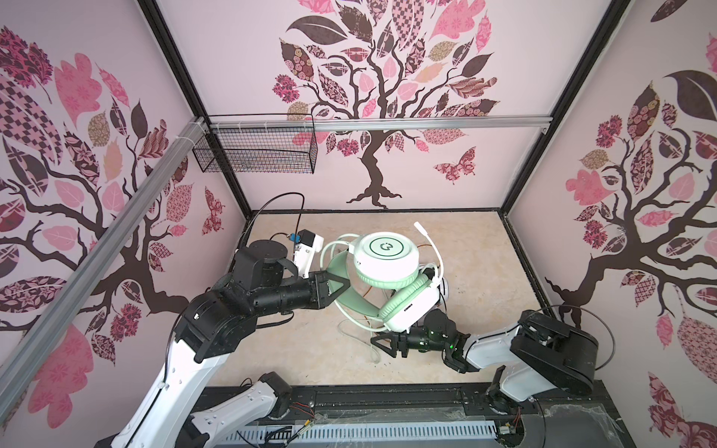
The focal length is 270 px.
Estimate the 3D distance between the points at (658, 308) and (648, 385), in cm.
20.1
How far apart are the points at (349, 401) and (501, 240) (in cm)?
83.9
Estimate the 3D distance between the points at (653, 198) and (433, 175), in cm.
66.5
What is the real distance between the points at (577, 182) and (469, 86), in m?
0.46
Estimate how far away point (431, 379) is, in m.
0.80
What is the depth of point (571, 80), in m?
0.84
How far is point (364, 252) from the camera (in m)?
0.39
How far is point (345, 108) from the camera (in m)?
0.92
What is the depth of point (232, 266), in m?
1.11
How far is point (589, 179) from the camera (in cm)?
81.8
